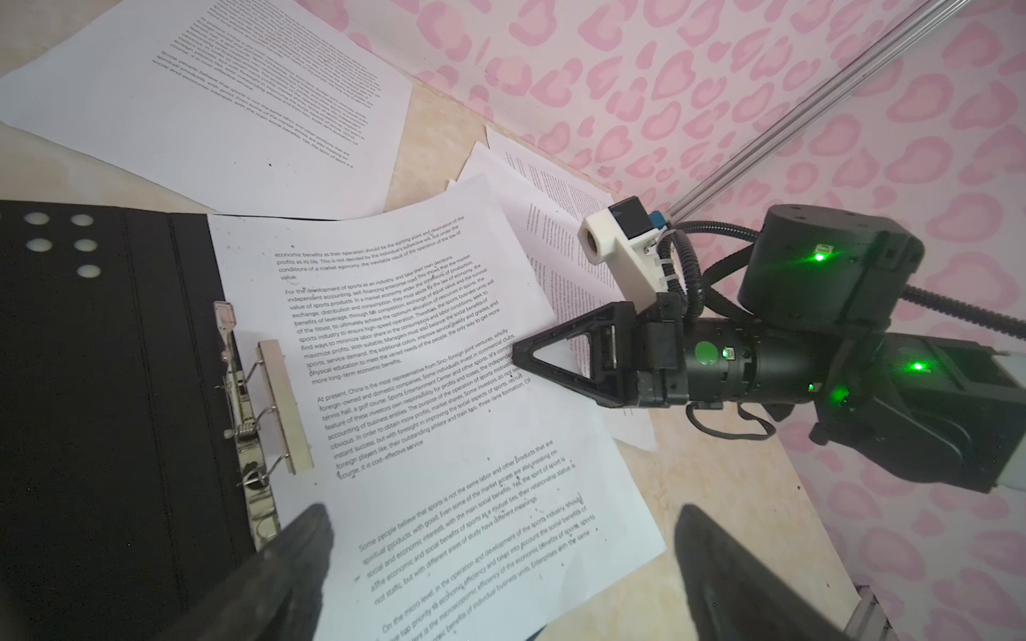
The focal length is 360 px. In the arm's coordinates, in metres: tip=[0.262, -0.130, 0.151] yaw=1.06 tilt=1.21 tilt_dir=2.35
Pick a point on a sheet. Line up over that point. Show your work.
Sheet: pixel (226, 99)
Spot straight below the gripper: (338, 571)
Error right in the picture ≈ -0.158 m
Error up in the picture ≈ 0.282 m
Picture right, in the arm's axes = (cos(yaw), sin(yaw)) = (cos(1.06), sin(1.06)) = (0.489, 0.872)
Picture up, in the arm's axes = (-sin(yaw), cos(yaw)) = (-0.872, 0.489)
Move = error right × picture right + error up × picture up = -0.158 × (0.489, 0.872) + 0.282 × (-0.872, 0.489) = (-0.323, 0.000) m
New position = tip + move = (0.262, -0.130) + (-0.323, 0.000) = (-0.061, -0.130) m
Distance to move = √((-0.323)² + 0.000²) = 0.323 m
Already lined up (within 0.02 m)? 0.323 ≥ 0.02, so no
